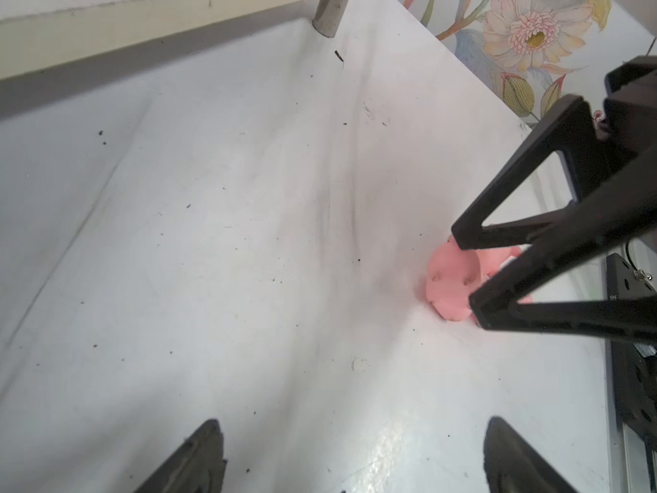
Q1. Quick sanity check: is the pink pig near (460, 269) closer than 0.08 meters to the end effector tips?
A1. No

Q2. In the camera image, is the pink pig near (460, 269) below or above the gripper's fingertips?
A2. Above

